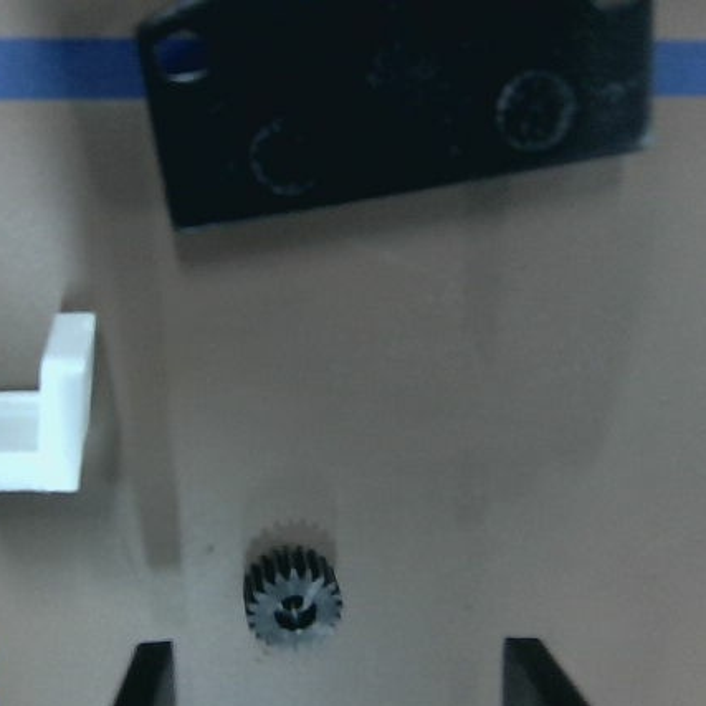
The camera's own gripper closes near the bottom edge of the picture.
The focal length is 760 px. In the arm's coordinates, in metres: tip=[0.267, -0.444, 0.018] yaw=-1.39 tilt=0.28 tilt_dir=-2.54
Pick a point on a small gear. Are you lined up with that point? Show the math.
Small gear: at (293, 599)
Going straight down, the gripper lands at: (323, 628)
Gap right in the picture ≈ -0.007 m
Gap up in the picture ≈ 0.008 m
Picture right, in the arm's axes = (cos(yaw), sin(yaw)) = (cos(-1.39), sin(-1.39)) = (0.180, -0.984)
Picture up, in the arm's axes = (-sin(yaw), cos(yaw)) = (0.984, 0.180)
Move = gap right × picture right + gap up × picture up = -0.007 × (0.180, -0.984) + 0.008 × (0.984, 0.180) = (0.007, 0.008) m
Goal = tip + move = (0.267, -0.444) + (0.007, 0.008) = (0.274, -0.436) m
Distance to move = √(0.007² + 0.008²) = 0.011 m
Lined up (within 0.02 m)? 0.011 < 0.02, so yes
